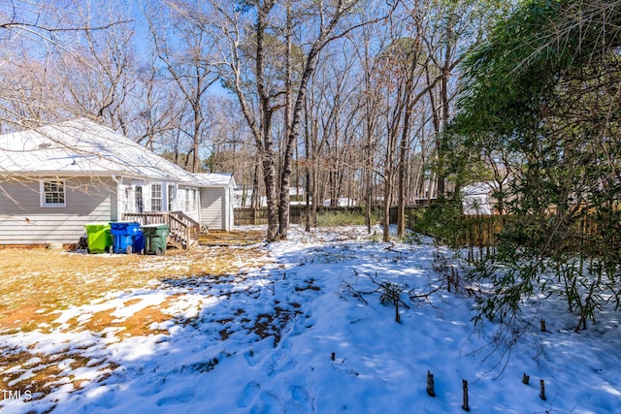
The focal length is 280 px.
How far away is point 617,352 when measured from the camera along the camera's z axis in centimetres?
286

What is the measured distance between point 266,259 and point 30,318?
4.69 m

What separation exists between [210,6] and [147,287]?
362 inches

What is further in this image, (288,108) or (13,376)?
(288,108)

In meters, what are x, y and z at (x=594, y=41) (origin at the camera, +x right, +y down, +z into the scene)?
(2.55, -1.49, 2.53)

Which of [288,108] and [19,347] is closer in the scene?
[19,347]

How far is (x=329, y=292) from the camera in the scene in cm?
468

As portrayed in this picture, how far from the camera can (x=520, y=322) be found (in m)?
3.50

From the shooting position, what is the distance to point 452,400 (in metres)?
2.29

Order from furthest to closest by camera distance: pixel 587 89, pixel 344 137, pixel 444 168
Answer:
pixel 344 137 → pixel 444 168 → pixel 587 89

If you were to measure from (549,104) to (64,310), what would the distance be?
22.6 ft

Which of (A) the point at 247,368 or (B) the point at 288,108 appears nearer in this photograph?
(A) the point at 247,368

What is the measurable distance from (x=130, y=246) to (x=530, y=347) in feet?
31.4

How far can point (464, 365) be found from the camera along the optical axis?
2.77m

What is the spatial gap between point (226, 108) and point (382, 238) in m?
19.9

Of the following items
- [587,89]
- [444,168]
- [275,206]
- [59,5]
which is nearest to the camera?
[587,89]

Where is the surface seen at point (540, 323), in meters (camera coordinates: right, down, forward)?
(2.82, 1.42, 3.44)

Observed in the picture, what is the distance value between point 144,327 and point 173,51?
14.6 m

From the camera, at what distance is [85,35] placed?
133 inches

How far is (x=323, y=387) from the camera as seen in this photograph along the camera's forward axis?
247 cm

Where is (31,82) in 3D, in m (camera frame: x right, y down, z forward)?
(-3.53, -1.57, 3.56)

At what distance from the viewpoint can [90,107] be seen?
48.0 feet

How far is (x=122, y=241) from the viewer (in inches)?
335
